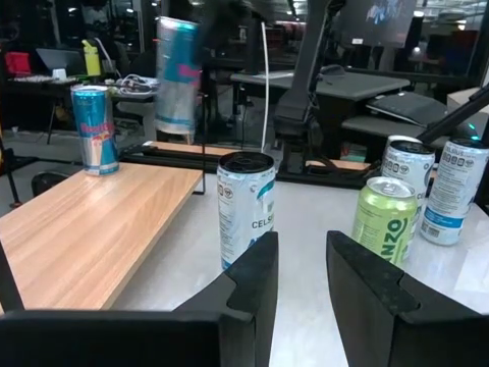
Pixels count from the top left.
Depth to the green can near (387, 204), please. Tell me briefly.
About 35.1 cm from the camera.
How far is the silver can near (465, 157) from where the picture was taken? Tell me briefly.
43.4 cm, roughly.
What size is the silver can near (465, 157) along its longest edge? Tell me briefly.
About 15.7 cm.
